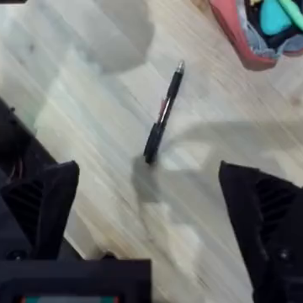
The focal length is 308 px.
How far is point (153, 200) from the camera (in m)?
0.433
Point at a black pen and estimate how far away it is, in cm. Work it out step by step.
Position in the image: (163, 111)
Edges: (147, 162), (181, 61)
Size in pixels = √((181 − 147)² + (162 − 61)²) = 107 px
Actual size ≈ 14.2 cm
Distance from the camera = focal length × actual size / size in pixels = 308 × 14.2 / 107 = 40.9 cm
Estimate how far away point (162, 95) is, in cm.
41.7
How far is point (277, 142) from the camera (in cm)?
39.3
